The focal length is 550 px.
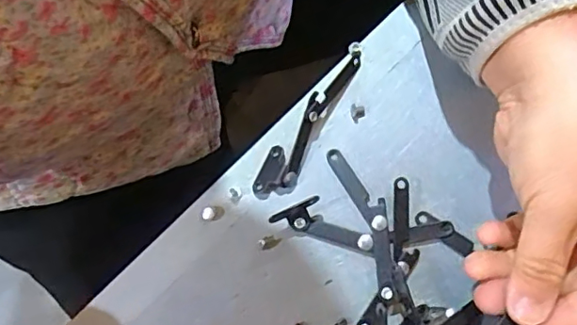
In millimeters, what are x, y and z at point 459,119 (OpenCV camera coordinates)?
(100, -25, 315)

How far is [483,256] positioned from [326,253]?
85 mm

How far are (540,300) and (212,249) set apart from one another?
0.544ft

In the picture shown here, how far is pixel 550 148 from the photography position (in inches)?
8.67

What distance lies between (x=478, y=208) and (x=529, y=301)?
0.076 meters

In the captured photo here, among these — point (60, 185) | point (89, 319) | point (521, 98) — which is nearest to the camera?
point (521, 98)

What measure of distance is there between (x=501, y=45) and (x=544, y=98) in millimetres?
39

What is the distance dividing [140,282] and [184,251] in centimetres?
2.8

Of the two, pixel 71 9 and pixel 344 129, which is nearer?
pixel 71 9

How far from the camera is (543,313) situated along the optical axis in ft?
0.777

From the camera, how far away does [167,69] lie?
0.329 metres

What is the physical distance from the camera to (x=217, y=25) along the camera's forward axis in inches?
13.20

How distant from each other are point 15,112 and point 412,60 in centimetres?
21.6

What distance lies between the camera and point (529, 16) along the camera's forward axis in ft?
0.783

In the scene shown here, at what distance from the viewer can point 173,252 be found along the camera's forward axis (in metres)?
0.307

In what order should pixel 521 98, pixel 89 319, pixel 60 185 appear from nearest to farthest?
1. pixel 521 98
2. pixel 89 319
3. pixel 60 185

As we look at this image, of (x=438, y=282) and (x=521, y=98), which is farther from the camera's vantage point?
(x=438, y=282)

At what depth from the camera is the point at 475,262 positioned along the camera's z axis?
0.257 meters

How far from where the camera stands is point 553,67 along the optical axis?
0.229 metres

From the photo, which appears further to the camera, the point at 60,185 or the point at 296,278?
the point at 60,185

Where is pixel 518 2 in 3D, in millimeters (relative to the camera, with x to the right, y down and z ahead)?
(103, -72, 240)

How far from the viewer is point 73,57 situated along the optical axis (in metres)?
0.259

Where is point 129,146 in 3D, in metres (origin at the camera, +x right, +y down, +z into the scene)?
(-0.118, -0.012, 0.411)
